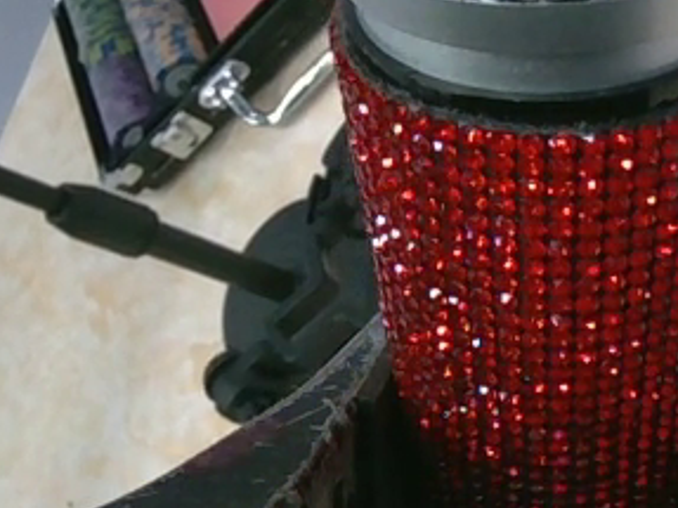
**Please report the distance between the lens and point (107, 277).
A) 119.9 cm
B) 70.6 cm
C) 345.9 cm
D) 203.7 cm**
B

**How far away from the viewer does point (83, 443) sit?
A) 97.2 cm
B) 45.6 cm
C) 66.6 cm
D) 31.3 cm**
C

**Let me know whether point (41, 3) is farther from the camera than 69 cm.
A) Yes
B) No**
A

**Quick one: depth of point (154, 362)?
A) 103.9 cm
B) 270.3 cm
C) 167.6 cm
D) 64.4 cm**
D

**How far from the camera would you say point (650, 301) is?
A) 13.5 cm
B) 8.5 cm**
B

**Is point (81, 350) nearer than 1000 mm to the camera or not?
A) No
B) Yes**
B

